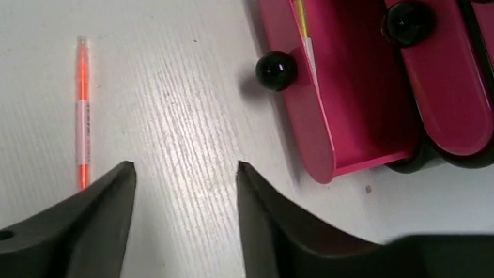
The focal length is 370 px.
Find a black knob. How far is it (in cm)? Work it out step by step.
Location: (277, 68)
Edge pixels: (255, 71), (297, 71)
Span in pixels = 297 − 255 = 42 px
Real span ≈ 3.0 cm
Distance = focal length × real span / span in pixels = 370 × 3.0 / 42 = 26.4 cm
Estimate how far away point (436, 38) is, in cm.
22.9
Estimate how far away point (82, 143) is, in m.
0.274
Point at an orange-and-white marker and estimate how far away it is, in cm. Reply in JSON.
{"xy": [83, 105], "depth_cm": 27.8}
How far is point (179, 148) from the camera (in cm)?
28.8
